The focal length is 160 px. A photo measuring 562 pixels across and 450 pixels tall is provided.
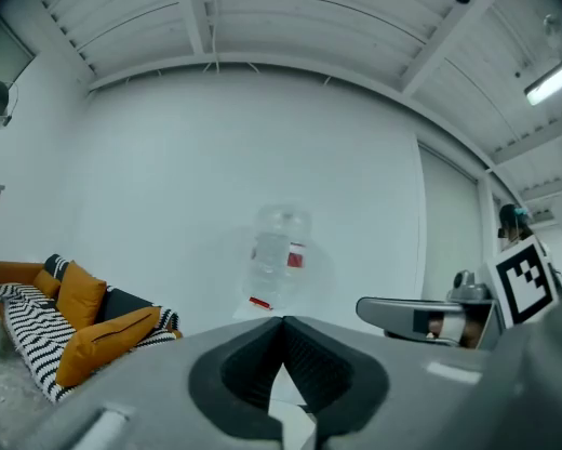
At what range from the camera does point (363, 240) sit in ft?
3.23

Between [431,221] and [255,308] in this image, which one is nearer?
[255,308]

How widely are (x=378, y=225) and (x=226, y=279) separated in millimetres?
1043

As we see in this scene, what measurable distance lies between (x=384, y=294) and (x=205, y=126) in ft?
5.78

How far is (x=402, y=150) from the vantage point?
3.911 ft

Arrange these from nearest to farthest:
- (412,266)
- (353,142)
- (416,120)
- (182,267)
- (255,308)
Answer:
(255,308) → (182,267) → (412,266) → (353,142) → (416,120)

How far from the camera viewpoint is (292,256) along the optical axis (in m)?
0.65

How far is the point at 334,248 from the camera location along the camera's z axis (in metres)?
0.96

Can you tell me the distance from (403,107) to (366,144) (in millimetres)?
918

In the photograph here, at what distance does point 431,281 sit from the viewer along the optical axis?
1.02 meters

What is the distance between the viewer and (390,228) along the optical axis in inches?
40.20

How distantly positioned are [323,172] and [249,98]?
88.6cm

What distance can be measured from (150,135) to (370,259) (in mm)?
1906

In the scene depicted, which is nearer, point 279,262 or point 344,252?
point 279,262

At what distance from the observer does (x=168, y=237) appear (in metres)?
0.91

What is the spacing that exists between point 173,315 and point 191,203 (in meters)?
0.70

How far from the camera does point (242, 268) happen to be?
0.90 metres

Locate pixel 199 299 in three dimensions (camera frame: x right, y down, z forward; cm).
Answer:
(-48.4, 42.9, 84.4)

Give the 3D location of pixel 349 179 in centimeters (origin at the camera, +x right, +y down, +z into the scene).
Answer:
(47.3, -32.5, 107.0)

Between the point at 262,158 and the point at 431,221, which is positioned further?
the point at 431,221

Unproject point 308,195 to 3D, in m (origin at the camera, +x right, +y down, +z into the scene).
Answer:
(0.173, -0.190, 1.021)

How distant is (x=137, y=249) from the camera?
2.868 feet

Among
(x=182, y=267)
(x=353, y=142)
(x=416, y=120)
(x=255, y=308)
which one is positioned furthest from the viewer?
(x=416, y=120)
